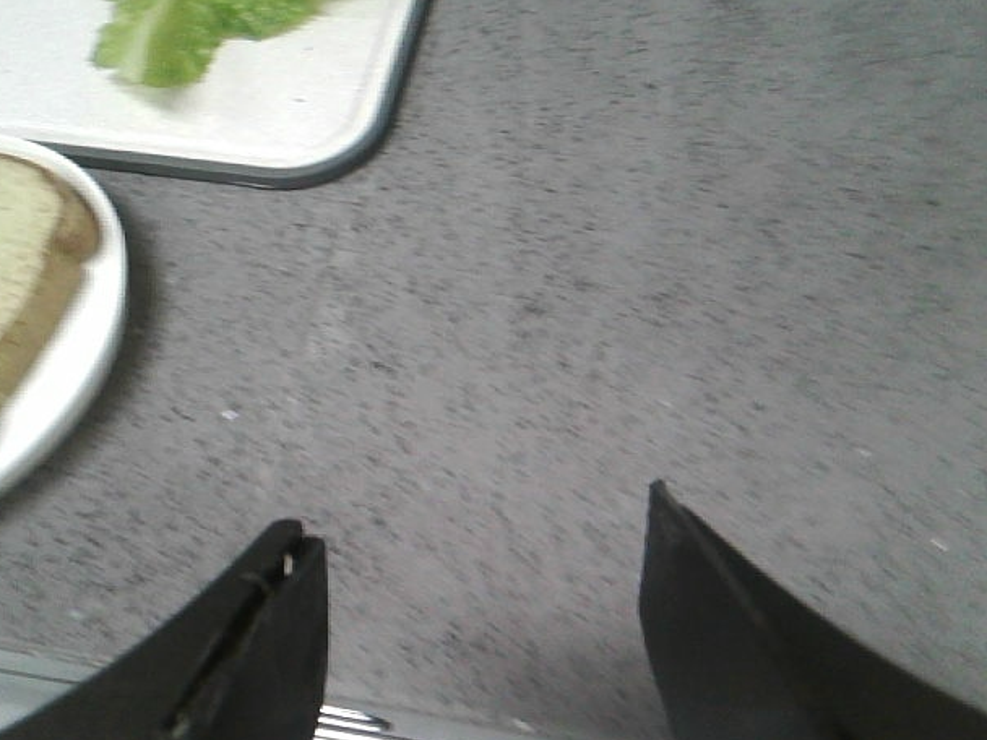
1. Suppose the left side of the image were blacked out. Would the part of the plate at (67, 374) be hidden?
Yes.
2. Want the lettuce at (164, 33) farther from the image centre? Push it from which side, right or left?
Right.
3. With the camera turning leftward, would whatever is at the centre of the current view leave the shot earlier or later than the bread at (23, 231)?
Earlier.
